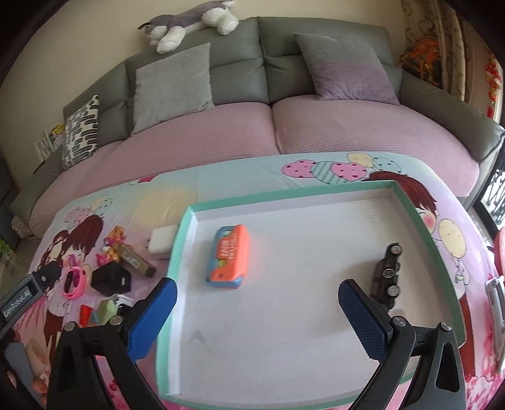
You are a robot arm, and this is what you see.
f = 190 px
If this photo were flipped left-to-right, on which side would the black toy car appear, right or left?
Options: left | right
left
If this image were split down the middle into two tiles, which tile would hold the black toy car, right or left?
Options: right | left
right
